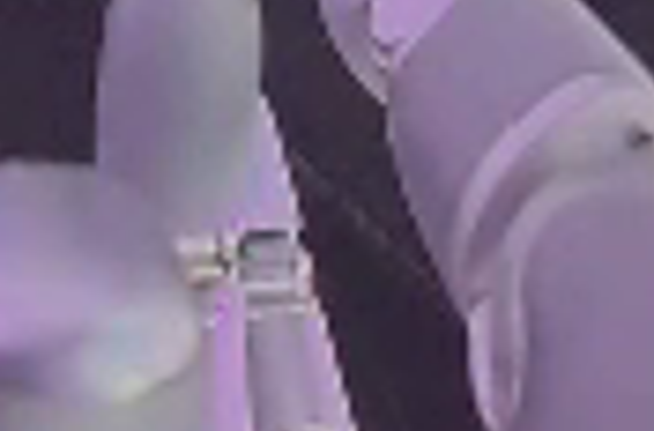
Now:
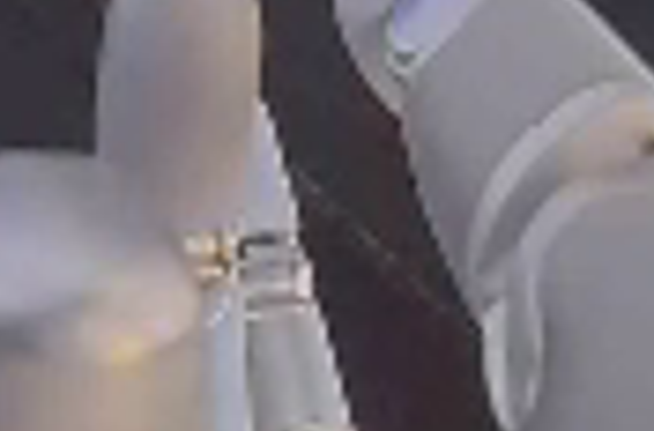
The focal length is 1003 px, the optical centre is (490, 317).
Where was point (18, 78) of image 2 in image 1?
[14, 65]
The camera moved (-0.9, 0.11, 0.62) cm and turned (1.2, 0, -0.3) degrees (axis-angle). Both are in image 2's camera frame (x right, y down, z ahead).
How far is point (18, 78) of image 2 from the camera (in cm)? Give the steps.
In image 1: (14, 65)
Lens distortion: too large to triangulate
Depth: about 75.2 cm
